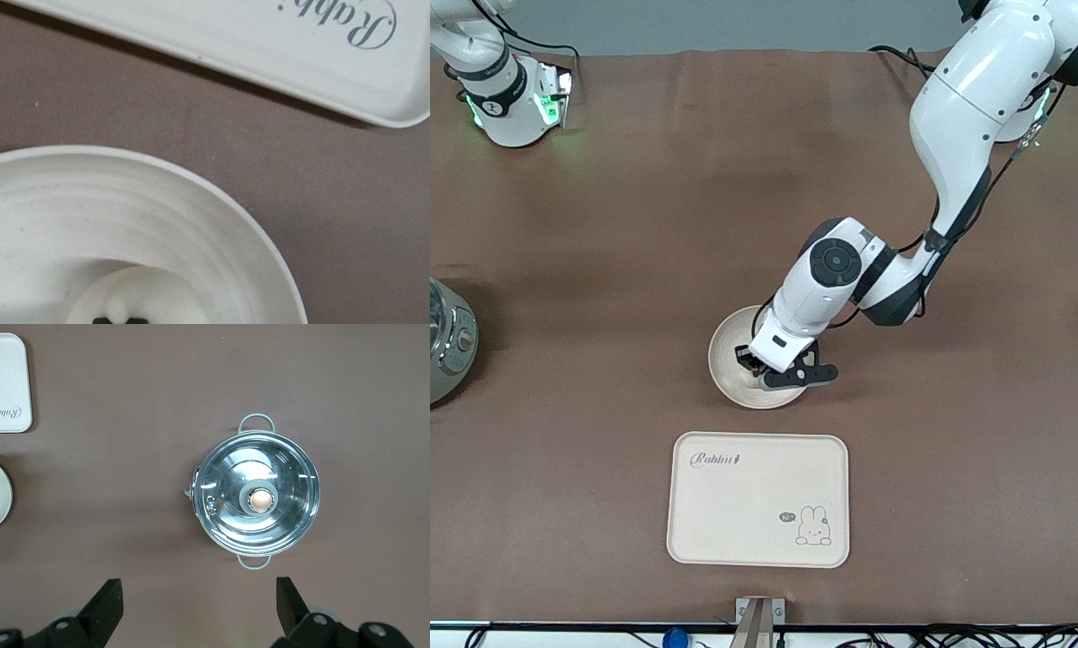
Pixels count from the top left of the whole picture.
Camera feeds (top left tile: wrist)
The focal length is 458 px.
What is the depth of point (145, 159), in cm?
15.5
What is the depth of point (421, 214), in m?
0.232
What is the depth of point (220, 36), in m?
0.188
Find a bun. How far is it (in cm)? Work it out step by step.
Position in the image: (150, 310)
Edges: (69, 311), (210, 322)
Apparent span = sqrt((210 - 69)**2 + (322 - 311)**2) = 141 px
Real span ~ 5.3 cm
Depth = focal length * real span / apparent span = 458 * 5.3 / 141 = 17.2 cm
